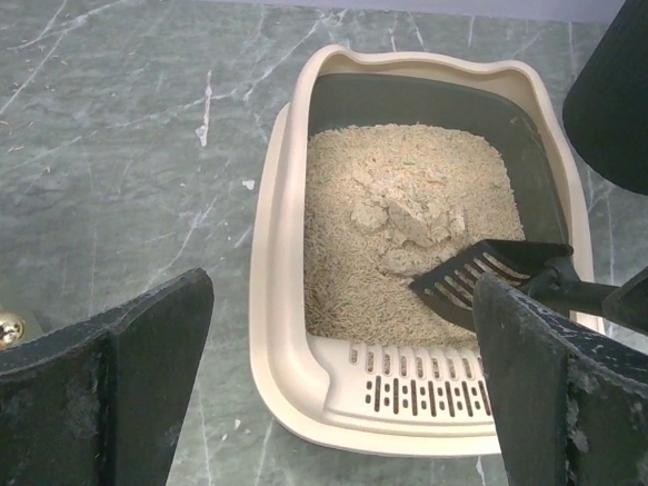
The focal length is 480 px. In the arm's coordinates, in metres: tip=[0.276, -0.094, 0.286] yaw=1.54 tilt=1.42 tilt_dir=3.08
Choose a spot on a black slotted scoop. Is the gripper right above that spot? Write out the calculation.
Black slotted scoop: at (517, 260)
Spot straight below the gripper: (301, 396)
Gap right in the picture ≈ 0.172 m
Gap up in the picture ≈ 0.117 m
Picture right, in the arm's axes = (cos(yaw), sin(yaw)) = (cos(1.54), sin(1.54)) = (0.031, 1.000)
Picture up, in the arm's axes = (-sin(yaw), cos(yaw)) = (-1.000, 0.031)
Move = gap right · picture right + gap up · picture up = 0.172 · (0.031, 1.000) + 0.117 · (-1.000, 0.031) = (-0.112, 0.176) m
Goal = tip + move = (0.276, -0.094) + (-0.112, 0.176) = (0.164, 0.082) m
Distance to move = √((-0.112)² + 0.176²) = 0.209 m
Lined up (within 0.02 m)? 0.209 ≥ 0.02, so no
